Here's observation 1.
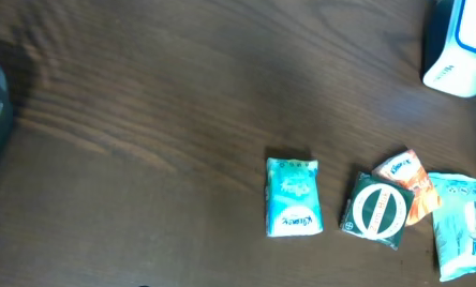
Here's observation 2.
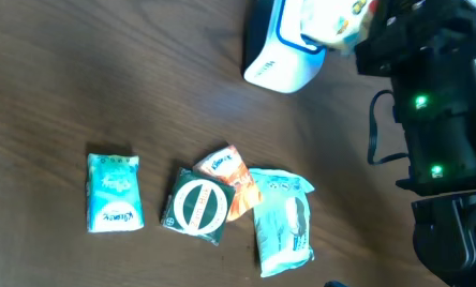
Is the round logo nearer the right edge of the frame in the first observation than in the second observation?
Yes
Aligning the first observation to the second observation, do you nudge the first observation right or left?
Left
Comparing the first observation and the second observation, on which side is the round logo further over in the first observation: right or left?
Right
